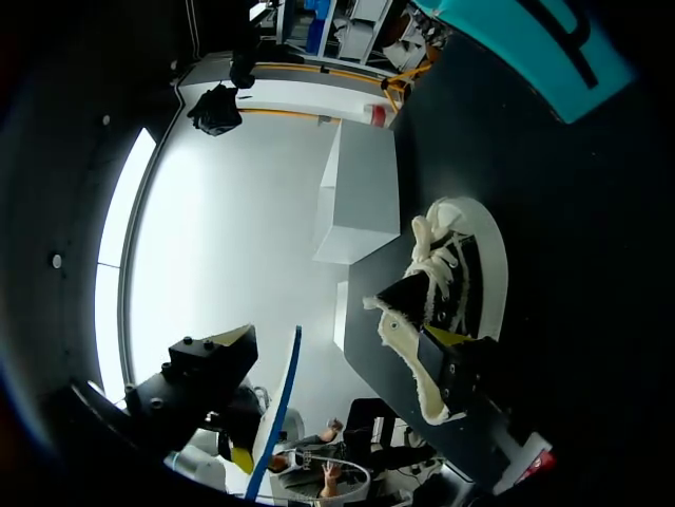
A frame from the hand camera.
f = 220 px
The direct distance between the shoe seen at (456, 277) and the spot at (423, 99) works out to 38.4 cm.
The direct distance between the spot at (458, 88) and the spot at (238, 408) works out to 60.8 cm.
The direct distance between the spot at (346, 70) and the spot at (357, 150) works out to 194.1 cm.
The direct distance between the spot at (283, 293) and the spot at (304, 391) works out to 80.7 cm.
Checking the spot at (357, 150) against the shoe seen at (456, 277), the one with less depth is the shoe seen at (456, 277).
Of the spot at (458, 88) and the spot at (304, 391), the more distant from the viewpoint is the spot at (304, 391).
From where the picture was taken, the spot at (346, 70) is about 163.8 cm away.
